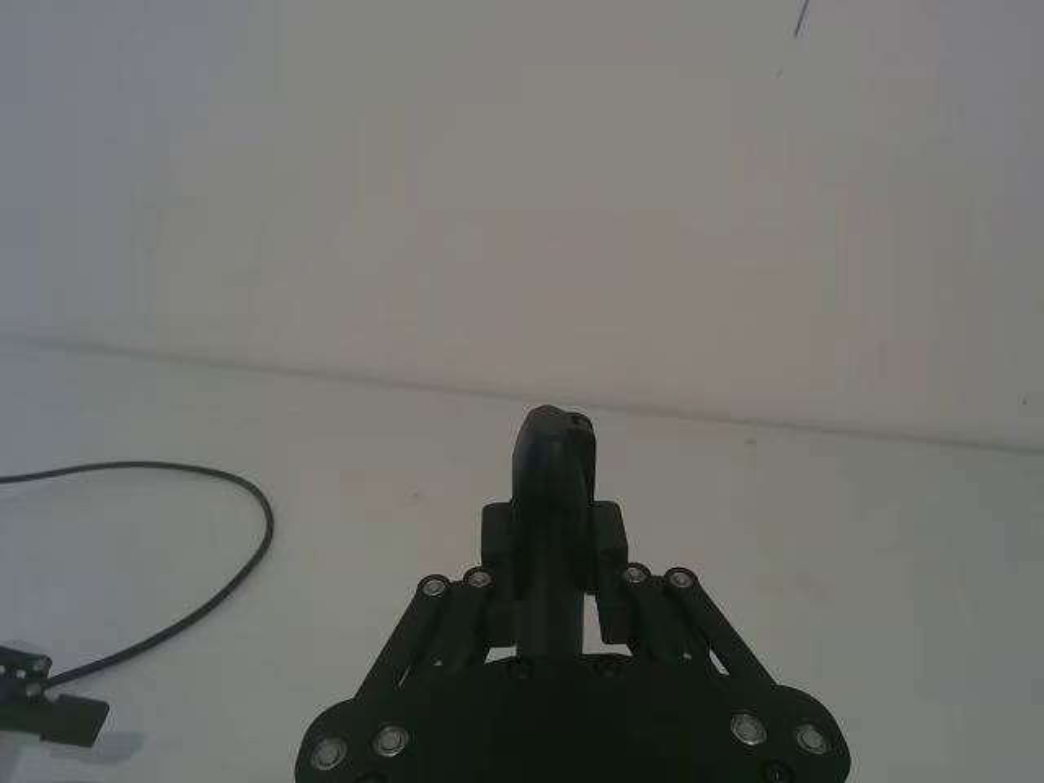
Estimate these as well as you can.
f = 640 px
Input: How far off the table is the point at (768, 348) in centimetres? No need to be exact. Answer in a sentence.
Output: Its height is 6 centimetres.
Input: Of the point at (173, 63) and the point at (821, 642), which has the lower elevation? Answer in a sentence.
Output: It's the point at (821, 642).
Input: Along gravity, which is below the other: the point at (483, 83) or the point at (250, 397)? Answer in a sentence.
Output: The point at (250, 397) is lower.
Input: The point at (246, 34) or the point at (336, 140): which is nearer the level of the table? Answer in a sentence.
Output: The point at (336, 140) is lower.
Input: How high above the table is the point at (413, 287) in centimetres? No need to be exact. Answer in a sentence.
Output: It's 10 centimetres up.
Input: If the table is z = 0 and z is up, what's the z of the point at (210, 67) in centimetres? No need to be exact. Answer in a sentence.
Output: It's 28 centimetres up.
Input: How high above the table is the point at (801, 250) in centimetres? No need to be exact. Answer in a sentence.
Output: Its height is 15 centimetres.
